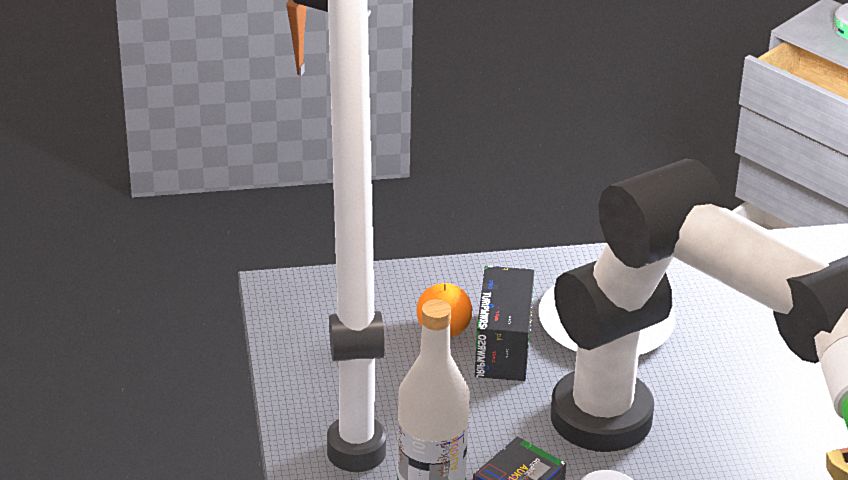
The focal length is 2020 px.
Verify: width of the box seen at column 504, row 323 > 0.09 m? No
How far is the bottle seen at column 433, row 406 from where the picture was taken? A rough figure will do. 2.1 m
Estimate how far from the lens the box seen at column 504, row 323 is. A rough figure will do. 2.4 m
